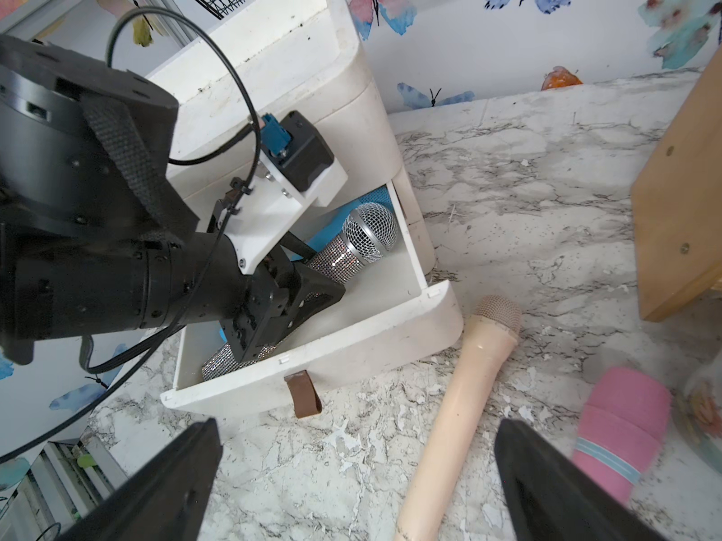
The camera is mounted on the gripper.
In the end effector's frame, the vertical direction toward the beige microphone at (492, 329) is down.
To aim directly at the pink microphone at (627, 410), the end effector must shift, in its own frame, down.
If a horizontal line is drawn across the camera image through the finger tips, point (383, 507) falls below it.
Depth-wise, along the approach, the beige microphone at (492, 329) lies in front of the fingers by 6.4in.
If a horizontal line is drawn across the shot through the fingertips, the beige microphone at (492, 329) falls above it.
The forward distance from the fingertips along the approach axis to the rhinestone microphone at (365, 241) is 6.5in.
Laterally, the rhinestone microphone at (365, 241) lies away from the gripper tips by 0.5in to the right.
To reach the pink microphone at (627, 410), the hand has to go right.
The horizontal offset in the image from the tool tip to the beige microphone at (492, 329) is 5.1in to the right.
